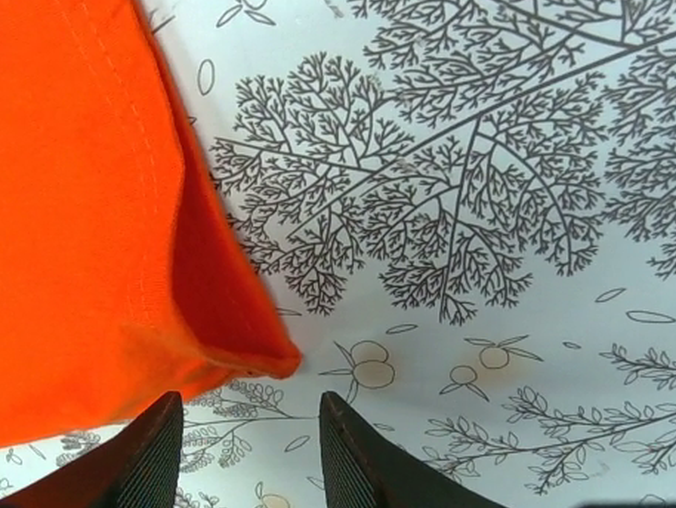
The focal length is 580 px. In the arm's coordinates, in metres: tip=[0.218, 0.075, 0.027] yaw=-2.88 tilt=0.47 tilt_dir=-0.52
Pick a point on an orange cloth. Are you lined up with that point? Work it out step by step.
Orange cloth: at (12, 261)
Going straight down, the gripper lands at: (263, 381)
Error right in the picture ≈ -0.081 m
Error up in the picture ≈ 0.021 m
Picture right, in the arm's axes = (cos(yaw), sin(yaw)) = (cos(-2.88), sin(-2.88)) = (-0.966, -0.259)
Picture up, in the arm's axes = (-sin(yaw), cos(yaw)) = (0.259, -0.966)
Move = error right × picture right + error up × picture up = -0.081 × (-0.966, -0.259) + 0.021 × (0.259, -0.966) = (0.084, 0.001) m
Goal = tip + move = (0.218, 0.075) + (0.084, 0.001) = (0.302, 0.076) m
Length of the move = √(0.084² + 0.001²) = 0.084 m
Lined up (within 0.02 m)? 0.084 ≥ 0.02, so no
